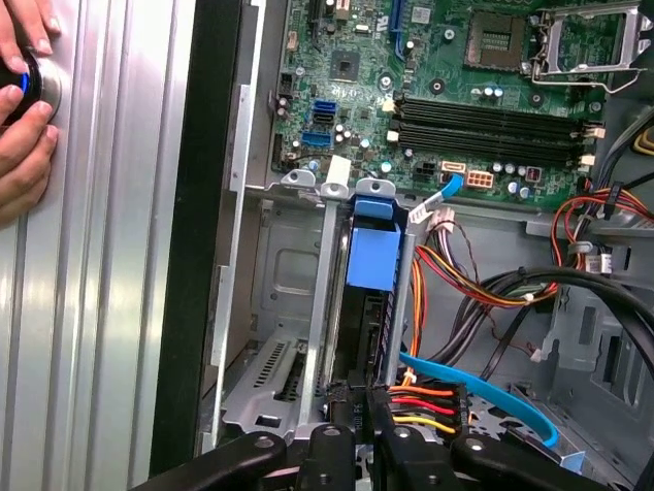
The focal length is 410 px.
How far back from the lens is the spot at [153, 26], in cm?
33.9cm.

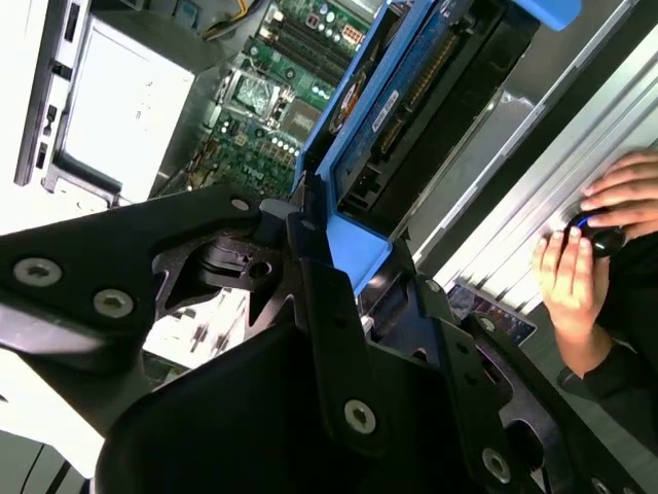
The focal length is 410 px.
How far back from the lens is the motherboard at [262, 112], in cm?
45.1cm.

